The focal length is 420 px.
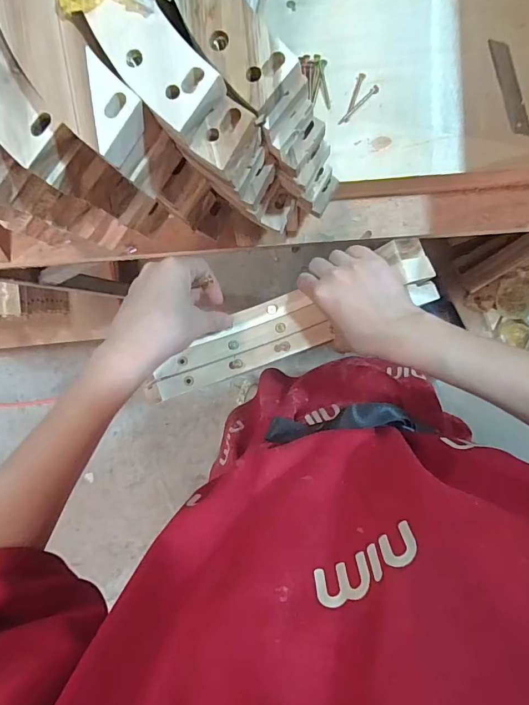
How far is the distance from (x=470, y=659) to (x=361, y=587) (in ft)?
0.201

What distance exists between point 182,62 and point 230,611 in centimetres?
30.7

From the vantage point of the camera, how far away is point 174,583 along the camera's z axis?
26.4cm

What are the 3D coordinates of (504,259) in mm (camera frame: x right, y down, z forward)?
(442, -171, 762)

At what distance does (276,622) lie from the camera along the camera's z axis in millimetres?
206

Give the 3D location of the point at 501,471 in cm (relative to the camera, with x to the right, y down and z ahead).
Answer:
(15.8, 7.9, 27.7)

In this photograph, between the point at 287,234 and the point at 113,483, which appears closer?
the point at 287,234

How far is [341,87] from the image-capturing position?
17.37 inches

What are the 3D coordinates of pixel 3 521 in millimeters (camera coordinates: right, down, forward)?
(-170, 110, 272)

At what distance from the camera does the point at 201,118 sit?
25.2cm

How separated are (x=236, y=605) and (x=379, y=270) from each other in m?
0.265

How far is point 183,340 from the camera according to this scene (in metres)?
0.315

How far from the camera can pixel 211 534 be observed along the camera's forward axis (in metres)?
0.297

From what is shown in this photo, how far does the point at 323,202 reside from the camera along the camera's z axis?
1.405 feet

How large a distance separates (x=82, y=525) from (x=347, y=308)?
142.4 centimetres

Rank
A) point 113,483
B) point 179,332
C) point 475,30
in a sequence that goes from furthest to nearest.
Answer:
point 113,483
point 475,30
point 179,332

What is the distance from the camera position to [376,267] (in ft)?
1.154

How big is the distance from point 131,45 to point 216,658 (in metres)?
0.335

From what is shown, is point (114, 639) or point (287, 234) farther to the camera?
point (287, 234)

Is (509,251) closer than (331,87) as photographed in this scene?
No

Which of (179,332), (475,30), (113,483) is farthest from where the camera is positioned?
(113,483)

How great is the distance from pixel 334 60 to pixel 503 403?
1.286ft

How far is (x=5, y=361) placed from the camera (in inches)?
58.46
